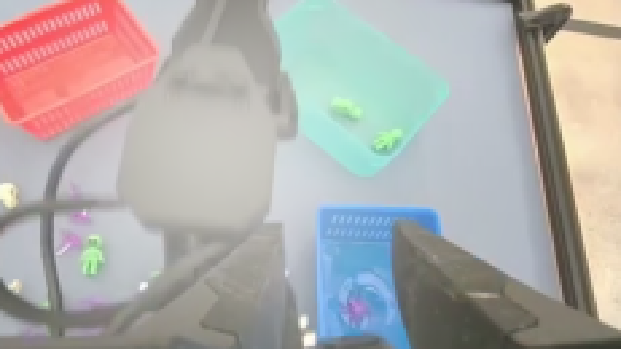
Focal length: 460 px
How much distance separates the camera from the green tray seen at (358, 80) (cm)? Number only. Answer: 54.3
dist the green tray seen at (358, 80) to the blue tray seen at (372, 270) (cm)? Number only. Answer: 22.6
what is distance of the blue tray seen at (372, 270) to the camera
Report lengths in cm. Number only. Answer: 44.3
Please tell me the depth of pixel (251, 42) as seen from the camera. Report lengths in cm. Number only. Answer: 25.5
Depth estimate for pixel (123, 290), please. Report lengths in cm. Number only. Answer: 39.7
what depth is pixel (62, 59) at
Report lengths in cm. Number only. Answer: 49.3
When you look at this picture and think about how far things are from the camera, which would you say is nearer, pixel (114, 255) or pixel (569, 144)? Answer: pixel (114, 255)
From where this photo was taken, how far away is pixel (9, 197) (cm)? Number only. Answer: 40.2
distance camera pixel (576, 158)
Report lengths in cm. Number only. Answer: 161.1
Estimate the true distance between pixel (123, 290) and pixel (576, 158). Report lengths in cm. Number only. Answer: 163.2
